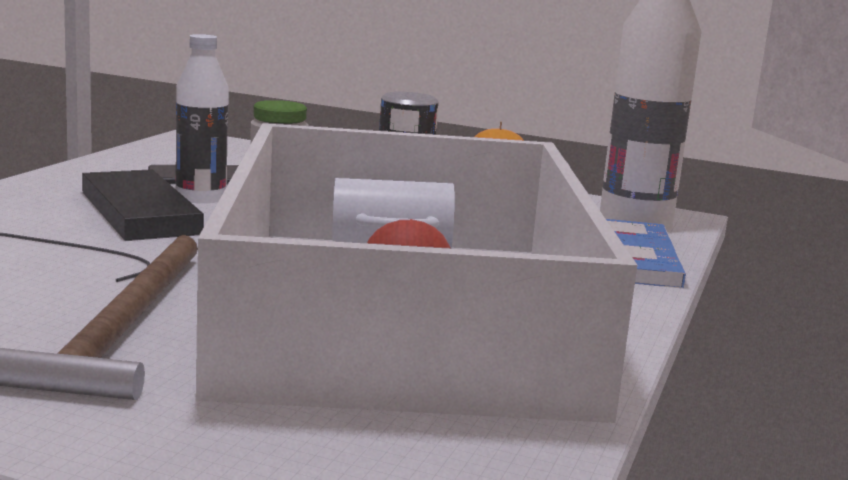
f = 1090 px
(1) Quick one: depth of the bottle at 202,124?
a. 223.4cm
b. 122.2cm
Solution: b.
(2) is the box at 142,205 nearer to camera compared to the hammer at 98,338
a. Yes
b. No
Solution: b.
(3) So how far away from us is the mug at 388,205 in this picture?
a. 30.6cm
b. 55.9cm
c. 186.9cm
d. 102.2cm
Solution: d.
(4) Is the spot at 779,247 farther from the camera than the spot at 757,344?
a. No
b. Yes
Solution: b.
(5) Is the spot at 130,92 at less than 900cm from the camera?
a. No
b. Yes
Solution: b.
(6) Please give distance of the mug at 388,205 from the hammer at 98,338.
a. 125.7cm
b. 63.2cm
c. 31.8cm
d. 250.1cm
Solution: c.
